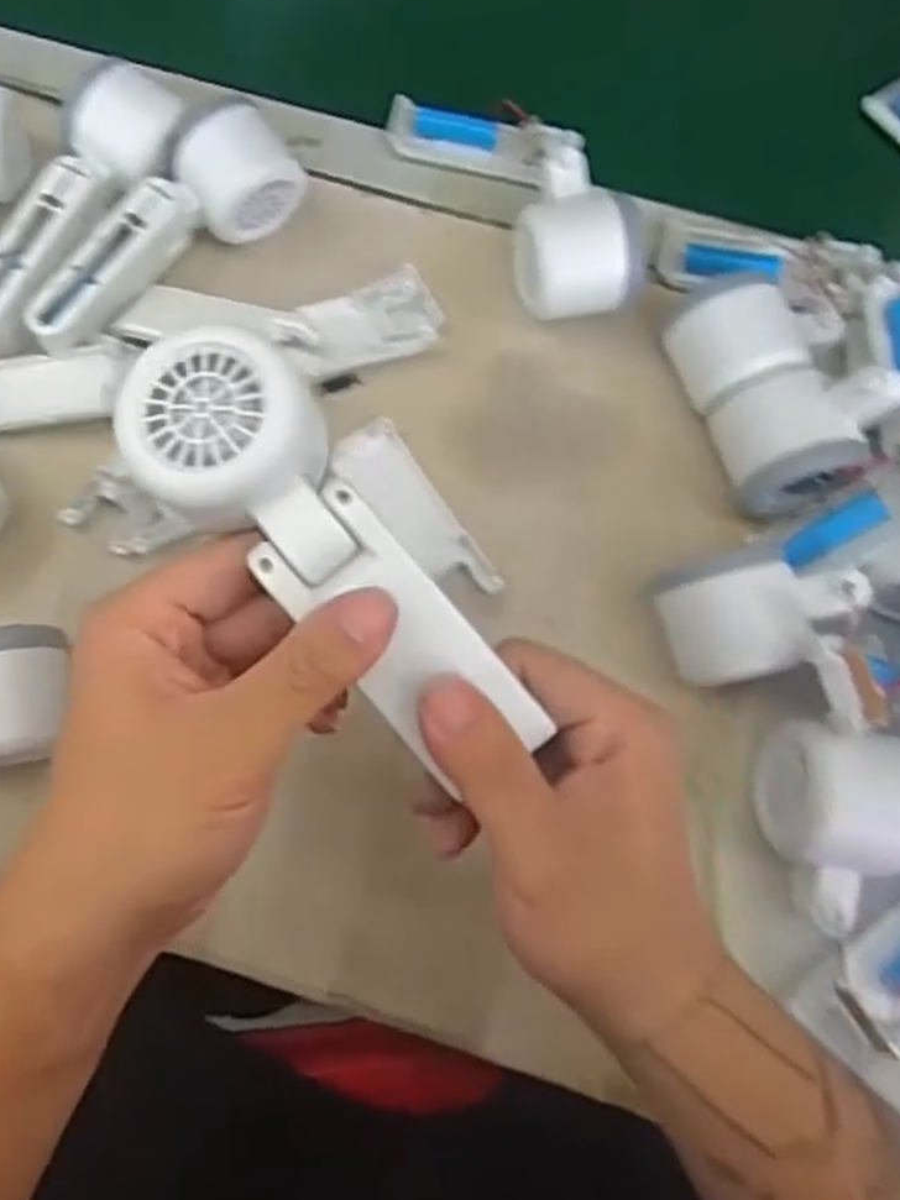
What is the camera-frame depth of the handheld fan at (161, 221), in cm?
49.2
